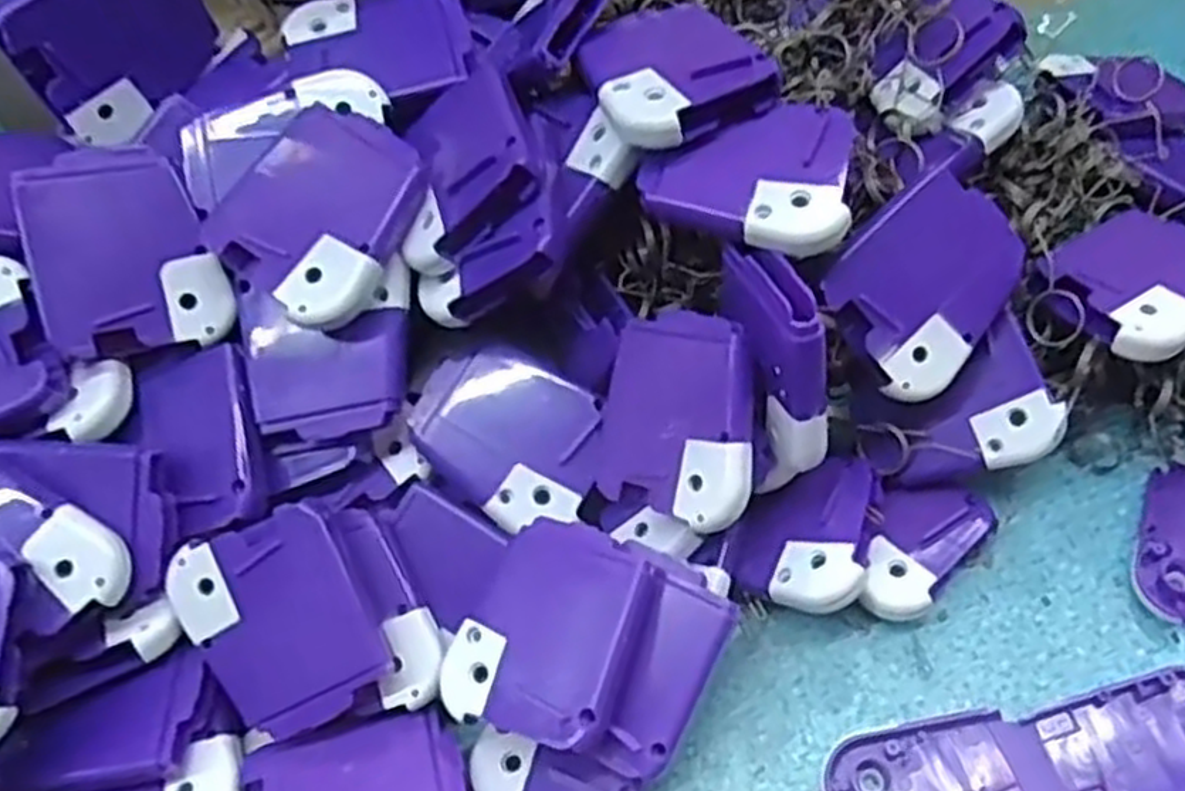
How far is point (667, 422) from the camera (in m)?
0.294
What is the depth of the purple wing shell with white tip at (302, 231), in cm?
29.3
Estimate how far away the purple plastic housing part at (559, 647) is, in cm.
28.7
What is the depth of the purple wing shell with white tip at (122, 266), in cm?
29.3
